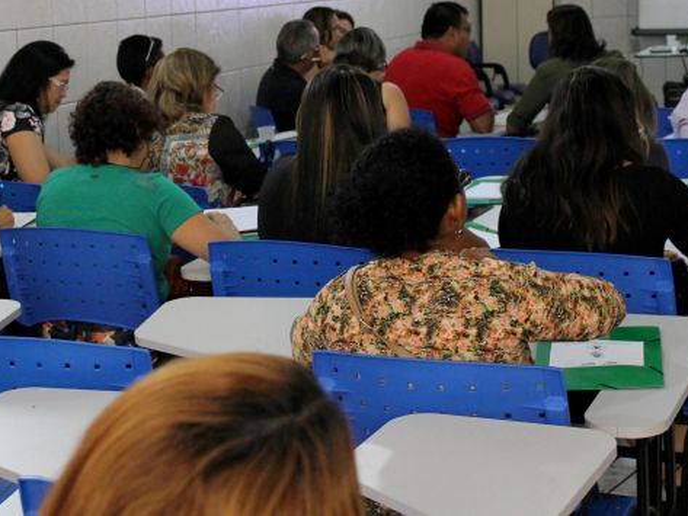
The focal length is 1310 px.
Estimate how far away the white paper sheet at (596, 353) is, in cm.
241.8
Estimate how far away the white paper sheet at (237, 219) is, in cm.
411.7
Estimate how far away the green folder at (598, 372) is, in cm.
235.0
